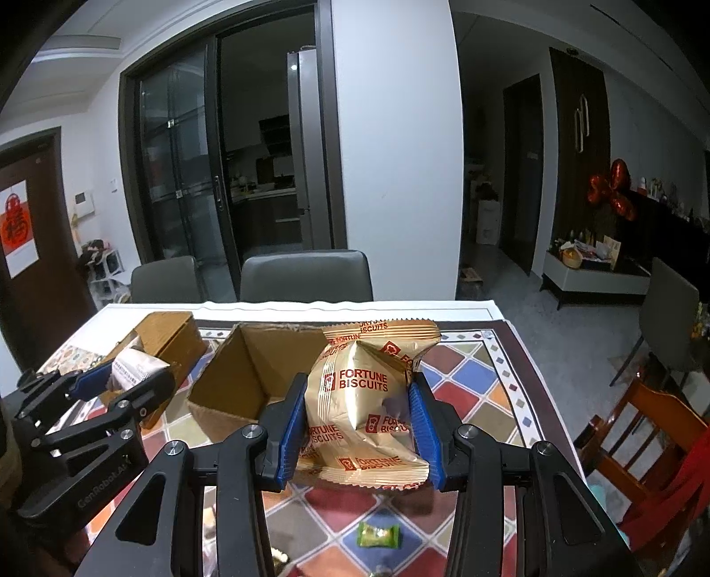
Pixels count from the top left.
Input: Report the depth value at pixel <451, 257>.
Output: Pixel <451, 257> lies at roughly 1.38 m from the camera.
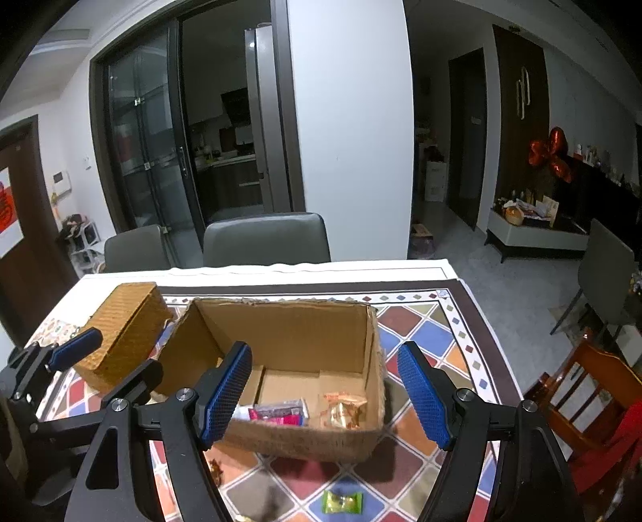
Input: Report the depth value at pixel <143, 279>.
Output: Pixel <143, 279> lies at roughly 0.65 m from the camera.
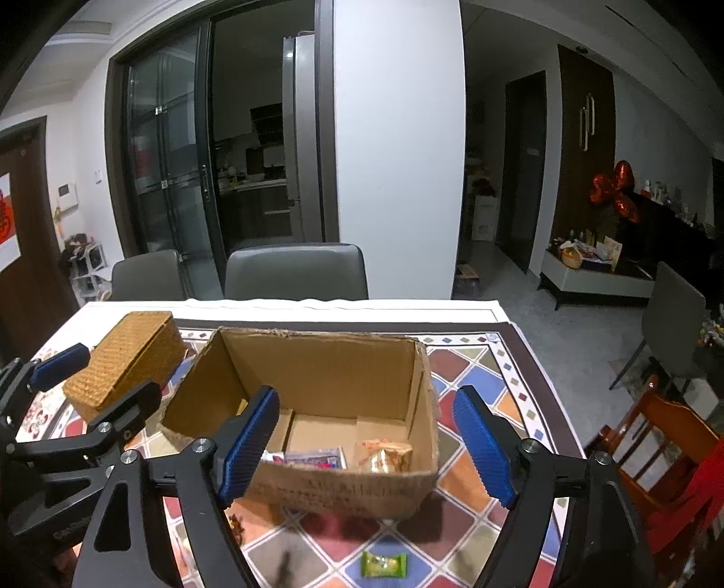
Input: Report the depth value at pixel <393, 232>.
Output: Pixel <393, 232> lies at roughly 1.31 m from the camera.
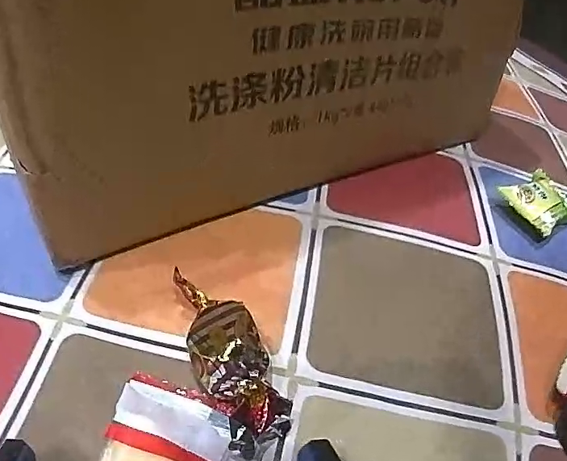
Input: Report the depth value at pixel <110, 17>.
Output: Pixel <110, 17> lies at roughly 0.11 m from the camera.
